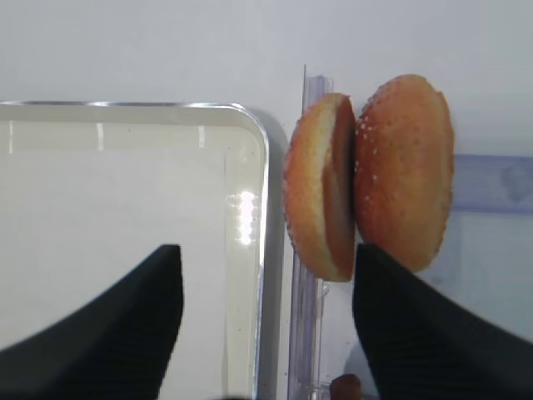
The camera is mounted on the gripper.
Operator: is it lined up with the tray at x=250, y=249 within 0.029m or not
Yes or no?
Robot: No.
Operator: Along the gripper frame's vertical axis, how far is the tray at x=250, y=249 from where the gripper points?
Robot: It's 2.7in down.
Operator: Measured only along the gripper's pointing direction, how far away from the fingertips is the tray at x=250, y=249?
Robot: Still 5.1in.
